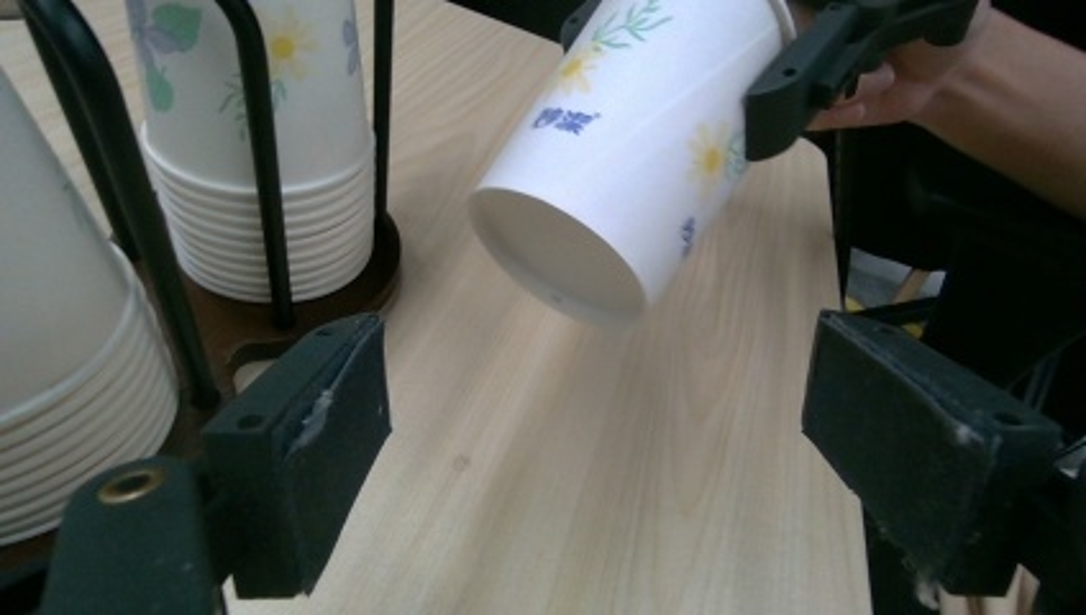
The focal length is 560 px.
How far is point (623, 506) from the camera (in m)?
0.198
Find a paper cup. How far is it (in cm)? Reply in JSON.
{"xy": [615, 170], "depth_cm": 13.0}
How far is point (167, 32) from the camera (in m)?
0.140
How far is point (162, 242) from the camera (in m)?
0.130
